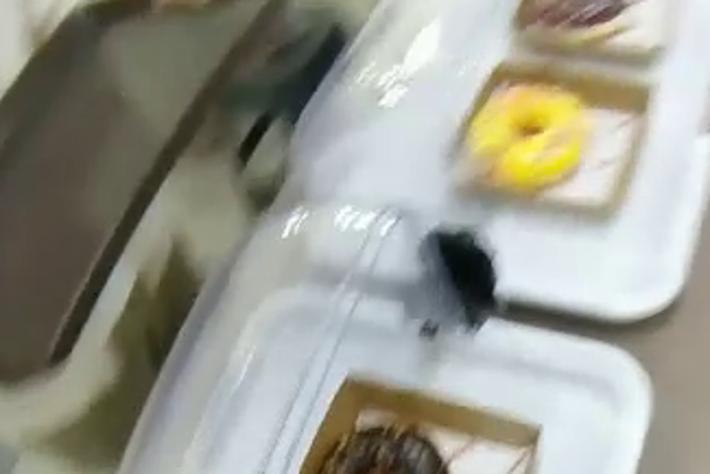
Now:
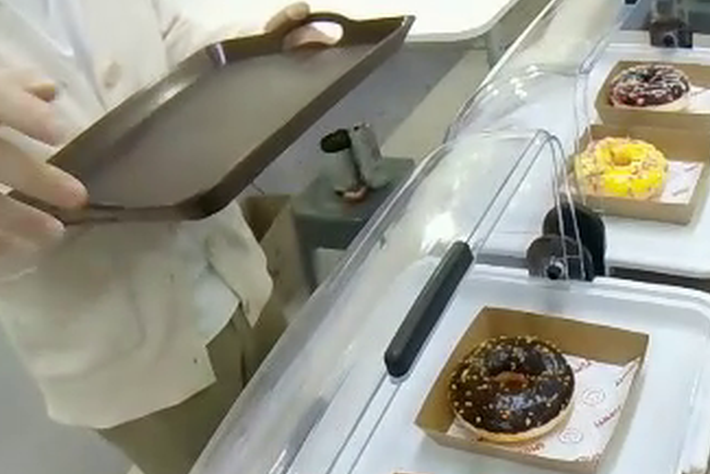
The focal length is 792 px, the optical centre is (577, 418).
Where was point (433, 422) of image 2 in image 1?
out of view
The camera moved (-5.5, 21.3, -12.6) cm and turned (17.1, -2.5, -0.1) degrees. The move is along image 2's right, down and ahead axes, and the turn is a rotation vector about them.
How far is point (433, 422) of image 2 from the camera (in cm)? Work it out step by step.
Match in image 1: out of view, so can't triangulate
Depth by eye: about 56.6 cm
